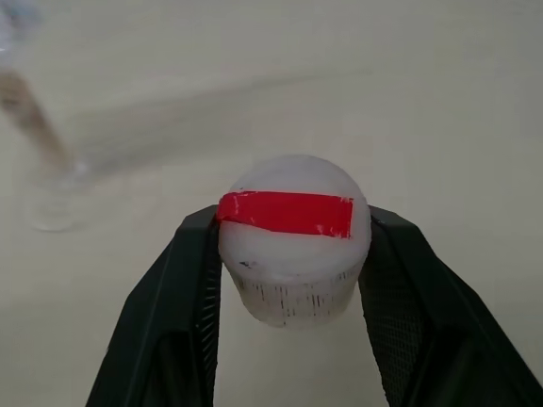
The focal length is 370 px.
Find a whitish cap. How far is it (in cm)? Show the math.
Pixel: (296, 280)
Edges: (218, 245), (371, 237)
Size in the image = sqrt((371 - 218)**2 + (245 - 237)**2) = 153 px
True size ~ 3.1 cm
Depth = focal length * true size / size in the image = 370 * 3.1 / 153 = 7.5 cm
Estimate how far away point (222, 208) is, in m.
0.08
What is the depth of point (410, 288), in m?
0.06
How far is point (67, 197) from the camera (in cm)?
23.4
